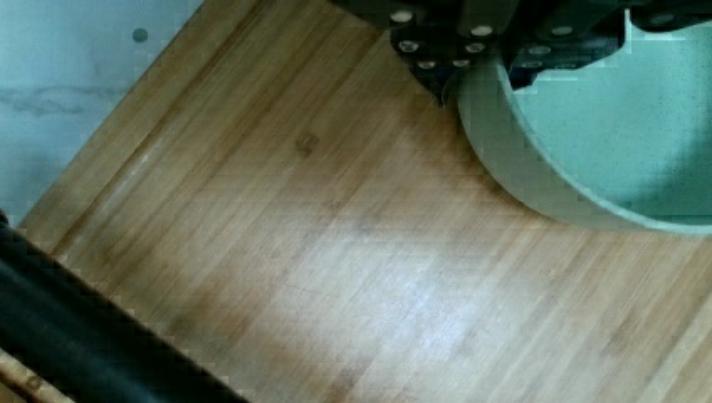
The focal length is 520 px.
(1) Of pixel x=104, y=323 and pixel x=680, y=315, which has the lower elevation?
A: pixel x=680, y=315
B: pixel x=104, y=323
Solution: A
